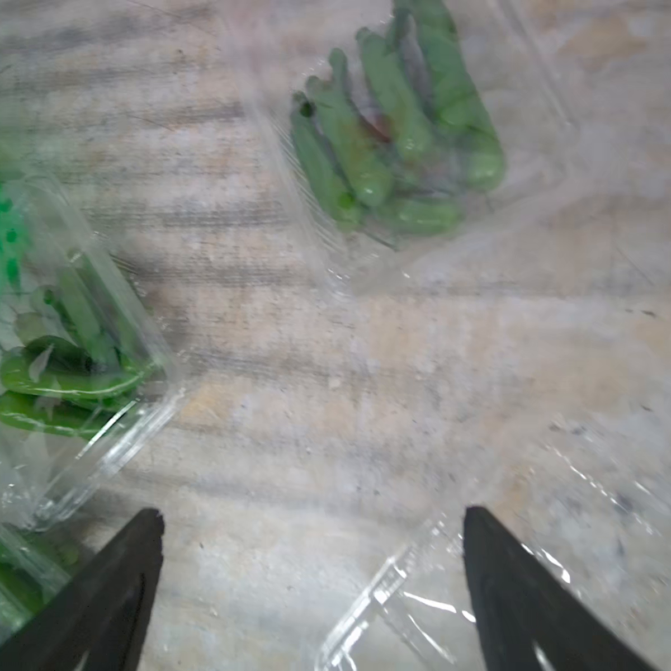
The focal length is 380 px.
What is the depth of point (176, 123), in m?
0.284
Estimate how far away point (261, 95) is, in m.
0.268
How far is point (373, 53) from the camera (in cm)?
21.1
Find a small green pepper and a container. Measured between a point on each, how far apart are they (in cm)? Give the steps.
Small green pepper: pixel (363, 166), depth ~ 20.3 cm
Container: pixel (284, 36), depth ~ 26.6 cm
Offset in the image plane ~ 12.0 cm
Depth offset = 26.6 - 20.3 = 6.3 cm
Distance = sqrt(offset in the image plane**2 + depth offset**2) = sqrt(12.0**2 + 6.3**2) = 13.6 cm
